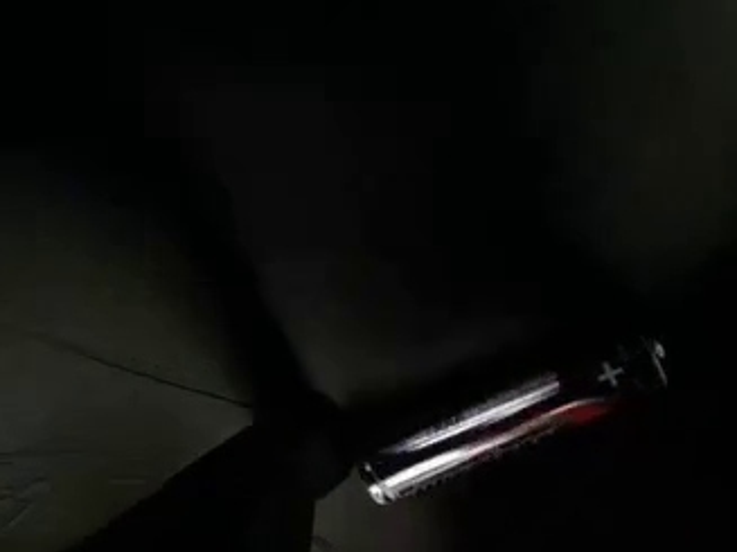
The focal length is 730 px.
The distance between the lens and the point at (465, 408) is 0.107 meters.
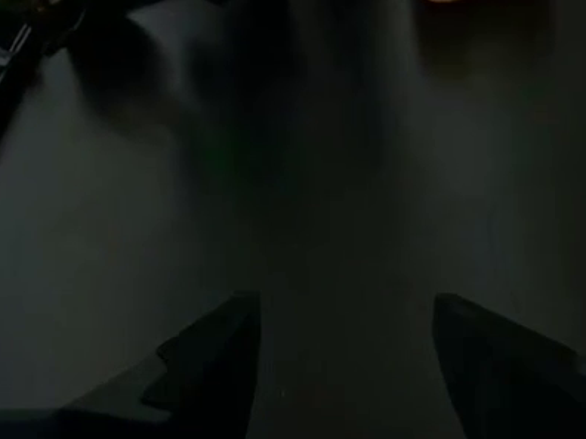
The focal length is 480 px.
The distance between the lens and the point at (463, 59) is 0.309 meters.
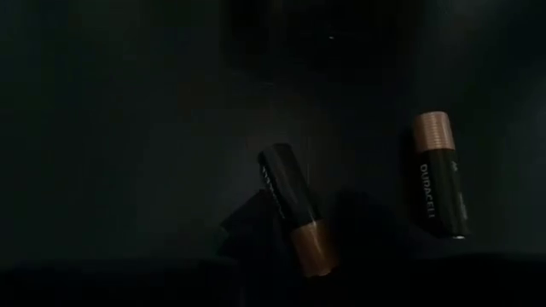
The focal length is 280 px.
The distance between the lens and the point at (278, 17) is 0.130 meters.
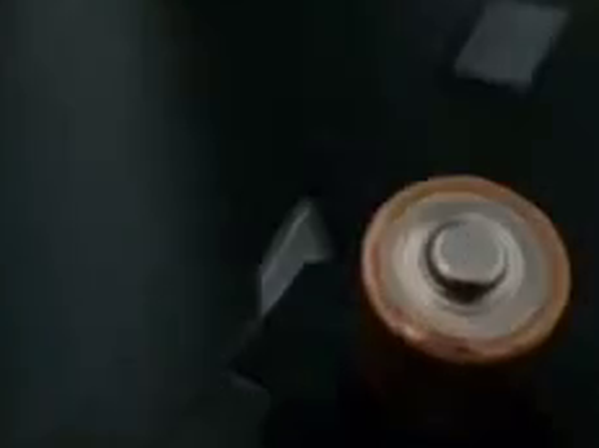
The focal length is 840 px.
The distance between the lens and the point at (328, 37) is 0.352 meters.
